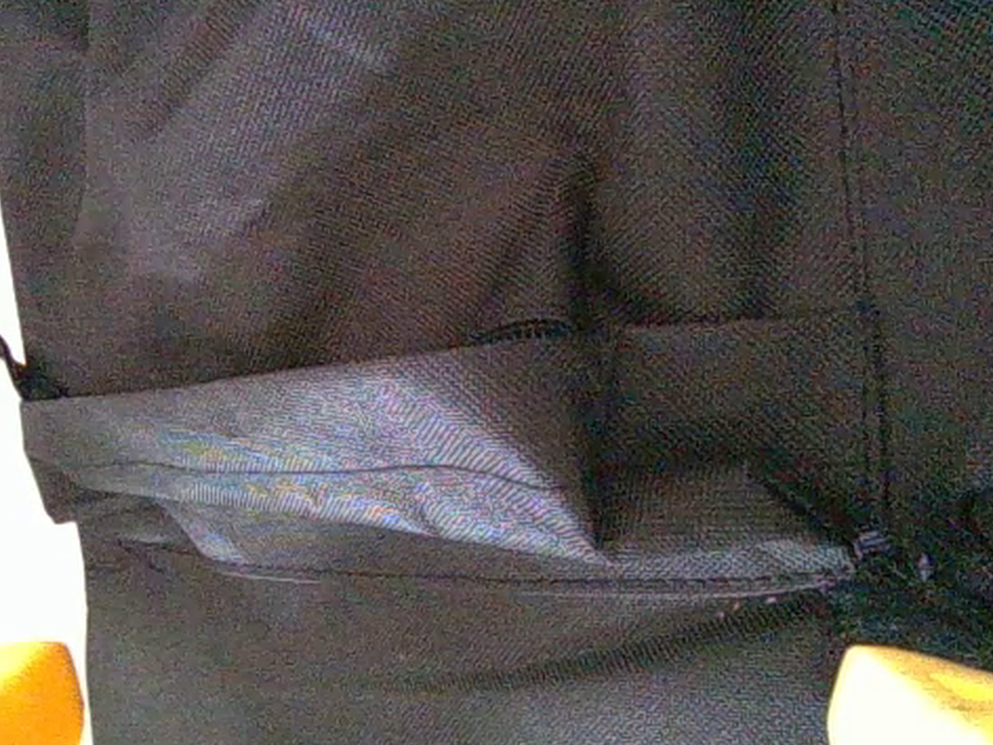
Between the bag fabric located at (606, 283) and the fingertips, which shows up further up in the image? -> the bag fabric located at (606, 283)
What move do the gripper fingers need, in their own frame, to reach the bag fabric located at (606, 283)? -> right 0.029 m / up 0.019 m / forward 0.082 m
